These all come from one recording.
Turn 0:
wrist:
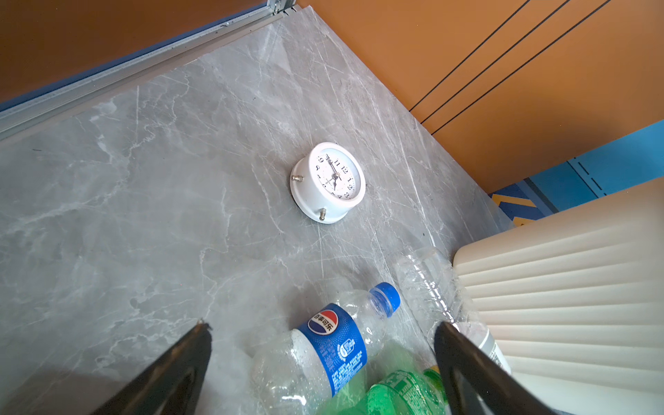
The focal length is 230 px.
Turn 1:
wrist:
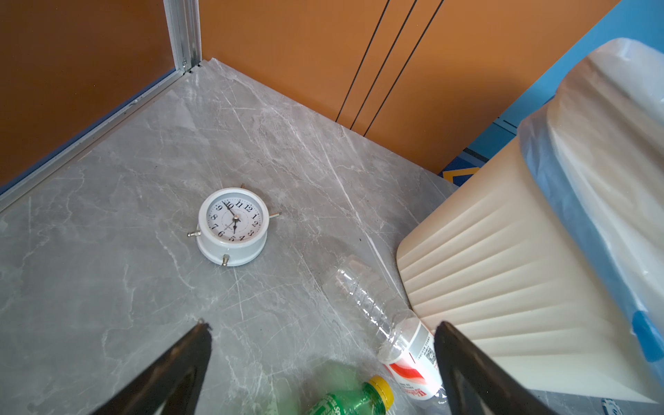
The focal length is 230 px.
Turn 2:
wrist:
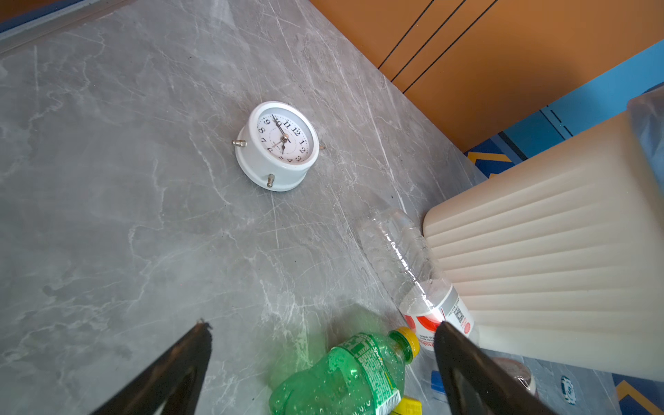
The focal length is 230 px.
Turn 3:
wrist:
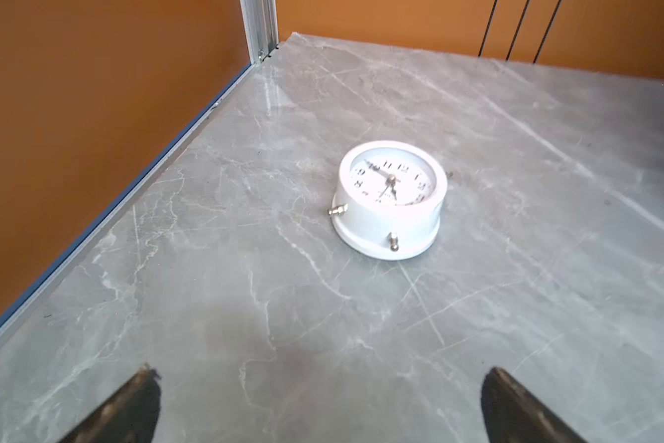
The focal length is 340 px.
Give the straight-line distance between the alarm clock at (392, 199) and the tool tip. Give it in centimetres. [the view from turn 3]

16.7 cm

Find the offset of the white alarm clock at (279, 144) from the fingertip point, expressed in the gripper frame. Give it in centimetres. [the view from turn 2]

4.5 cm to the left, 2.8 cm up, 19.1 cm forward

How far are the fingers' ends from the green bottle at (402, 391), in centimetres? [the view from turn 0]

17.9 cm

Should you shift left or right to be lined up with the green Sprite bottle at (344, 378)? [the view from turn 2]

Right

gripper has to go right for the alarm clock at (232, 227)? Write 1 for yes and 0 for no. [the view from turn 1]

0

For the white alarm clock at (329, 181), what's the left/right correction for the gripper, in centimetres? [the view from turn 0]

0.9 cm to the right

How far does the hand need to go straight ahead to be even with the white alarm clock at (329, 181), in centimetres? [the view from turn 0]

19.2 cm

